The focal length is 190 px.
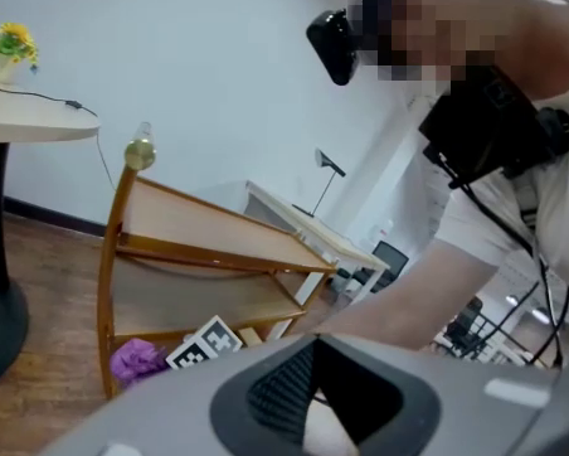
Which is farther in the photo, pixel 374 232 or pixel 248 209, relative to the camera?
pixel 374 232

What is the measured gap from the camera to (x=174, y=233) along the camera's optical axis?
1.004 feet

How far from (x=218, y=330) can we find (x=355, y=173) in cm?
221.9

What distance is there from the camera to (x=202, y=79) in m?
0.947

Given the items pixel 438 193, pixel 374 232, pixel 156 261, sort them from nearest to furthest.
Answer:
pixel 156 261 → pixel 374 232 → pixel 438 193

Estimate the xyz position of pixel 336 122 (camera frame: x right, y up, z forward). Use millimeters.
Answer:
(468, 987, 1618)

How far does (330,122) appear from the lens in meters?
1.581

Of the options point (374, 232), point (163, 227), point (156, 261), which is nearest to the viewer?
point (163, 227)

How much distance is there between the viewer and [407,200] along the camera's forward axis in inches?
130.55

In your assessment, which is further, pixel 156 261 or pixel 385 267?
pixel 385 267

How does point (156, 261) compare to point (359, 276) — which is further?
point (359, 276)

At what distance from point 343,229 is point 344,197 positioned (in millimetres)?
401

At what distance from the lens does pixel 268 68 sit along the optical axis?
1.097 meters

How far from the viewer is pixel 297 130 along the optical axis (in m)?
1.460

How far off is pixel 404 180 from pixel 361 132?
5.308 feet

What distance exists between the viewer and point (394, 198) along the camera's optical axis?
2.964 meters

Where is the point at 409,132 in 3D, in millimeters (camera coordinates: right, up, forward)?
(1511, 1208, 1942)

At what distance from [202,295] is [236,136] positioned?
109.1 centimetres

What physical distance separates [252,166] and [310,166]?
570 millimetres

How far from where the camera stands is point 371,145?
79.70 inches

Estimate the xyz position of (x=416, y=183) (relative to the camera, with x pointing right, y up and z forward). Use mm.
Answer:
(2535, 915, 3176)

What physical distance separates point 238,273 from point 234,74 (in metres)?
1.189

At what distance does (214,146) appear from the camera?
3.942 ft
